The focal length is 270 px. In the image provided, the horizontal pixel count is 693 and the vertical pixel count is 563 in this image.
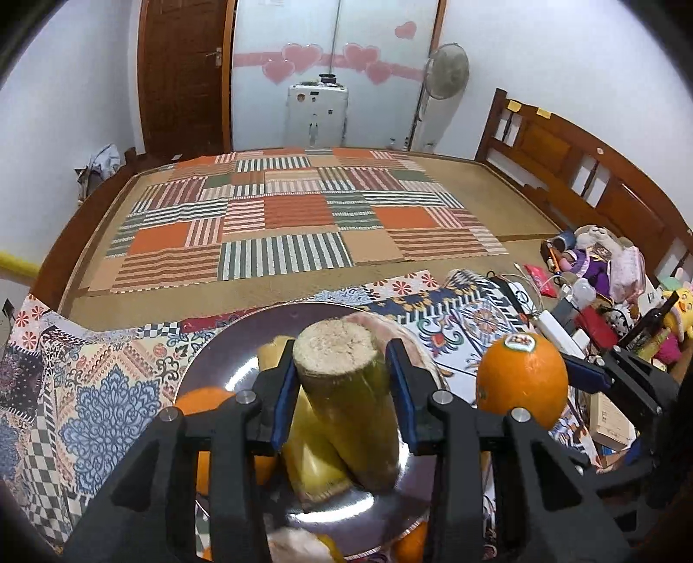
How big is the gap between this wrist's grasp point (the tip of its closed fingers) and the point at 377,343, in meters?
0.037

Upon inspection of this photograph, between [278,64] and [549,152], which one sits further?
[278,64]

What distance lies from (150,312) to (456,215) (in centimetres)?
87.9

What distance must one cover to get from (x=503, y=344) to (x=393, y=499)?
114 millimetres

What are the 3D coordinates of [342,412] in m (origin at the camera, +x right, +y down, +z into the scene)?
(-0.002, 0.050, 0.091)

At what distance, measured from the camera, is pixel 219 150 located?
204.0 cm

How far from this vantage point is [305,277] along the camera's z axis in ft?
1.716

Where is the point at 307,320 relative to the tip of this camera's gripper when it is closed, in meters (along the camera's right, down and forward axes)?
(-0.031, -0.002, 0.078)

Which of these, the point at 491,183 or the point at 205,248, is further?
the point at 491,183

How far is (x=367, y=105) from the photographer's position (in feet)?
5.502

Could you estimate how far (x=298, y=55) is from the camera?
1294 mm

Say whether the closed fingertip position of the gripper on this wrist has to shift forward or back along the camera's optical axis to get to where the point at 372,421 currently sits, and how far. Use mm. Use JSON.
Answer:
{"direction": "back", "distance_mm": 35}

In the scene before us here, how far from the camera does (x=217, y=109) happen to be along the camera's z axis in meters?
1.772

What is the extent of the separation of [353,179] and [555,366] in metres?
0.882

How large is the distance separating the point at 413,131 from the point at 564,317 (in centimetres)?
180.1

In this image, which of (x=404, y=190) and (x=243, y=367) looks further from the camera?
(x=404, y=190)

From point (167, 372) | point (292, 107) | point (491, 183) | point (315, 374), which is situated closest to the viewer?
point (315, 374)

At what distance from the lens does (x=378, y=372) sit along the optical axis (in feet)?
0.301

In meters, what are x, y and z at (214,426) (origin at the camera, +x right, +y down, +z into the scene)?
(-0.037, 0.042, 0.060)

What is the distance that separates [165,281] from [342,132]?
138.4cm

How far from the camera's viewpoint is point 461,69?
116.5 centimetres

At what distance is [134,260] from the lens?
49.2cm

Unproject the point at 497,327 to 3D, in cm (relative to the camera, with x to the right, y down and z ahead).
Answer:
(15.9, 5.1, 24.8)

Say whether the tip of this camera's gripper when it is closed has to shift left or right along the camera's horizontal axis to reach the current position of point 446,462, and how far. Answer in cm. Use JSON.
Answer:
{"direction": "right", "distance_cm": 2.5}

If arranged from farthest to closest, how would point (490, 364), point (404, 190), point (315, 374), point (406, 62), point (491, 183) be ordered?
point (406, 62)
point (491, 183)
point (404, 190)
point (490, 364)
point (315, 374)

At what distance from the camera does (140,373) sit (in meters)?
0.168

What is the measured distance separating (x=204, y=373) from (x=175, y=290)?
38.1 centimetres
